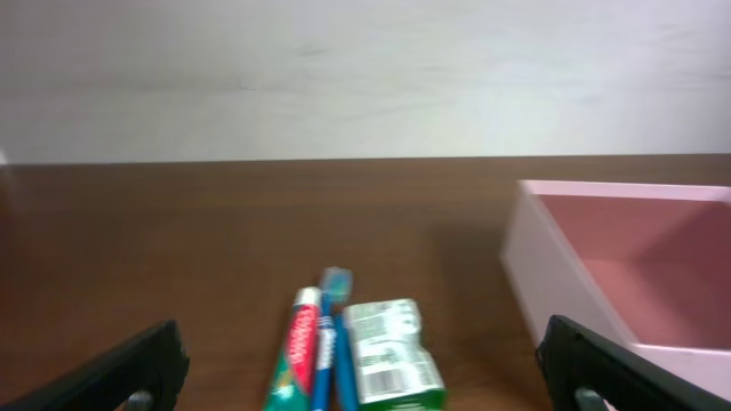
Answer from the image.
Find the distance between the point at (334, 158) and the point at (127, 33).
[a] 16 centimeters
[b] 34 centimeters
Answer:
b
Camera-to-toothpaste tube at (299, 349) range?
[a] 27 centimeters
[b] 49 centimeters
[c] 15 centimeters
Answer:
a
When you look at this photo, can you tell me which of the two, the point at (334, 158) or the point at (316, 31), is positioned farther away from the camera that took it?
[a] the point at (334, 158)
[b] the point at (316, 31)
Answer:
a
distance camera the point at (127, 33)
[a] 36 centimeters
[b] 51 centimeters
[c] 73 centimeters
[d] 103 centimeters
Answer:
b
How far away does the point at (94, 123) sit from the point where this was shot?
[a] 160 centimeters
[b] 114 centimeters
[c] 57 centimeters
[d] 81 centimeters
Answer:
c
